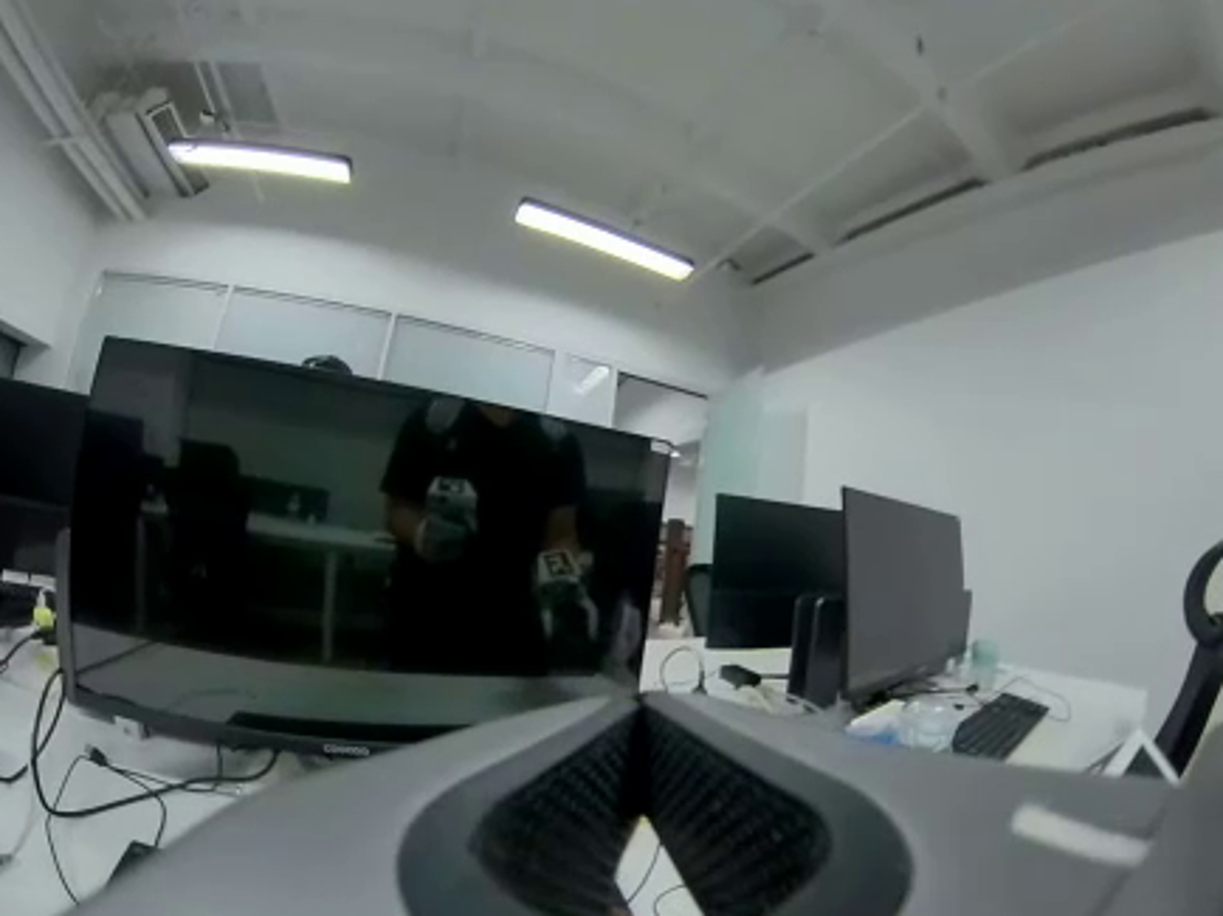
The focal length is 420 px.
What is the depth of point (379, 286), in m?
2.461
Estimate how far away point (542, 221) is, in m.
2.201
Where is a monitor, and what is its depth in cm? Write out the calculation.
Location: (776, 553)
Endpoints: (774, 647), (781, 503)
Size in the image = √((781 - 774)² + (647 - 503)²) = 144 px
Actual size ≈ 35.5 cm
Distance = focal length × actual size / size in the image = 420 × 35.5 / 144 = 103.5 cm
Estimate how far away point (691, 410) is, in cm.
364.2
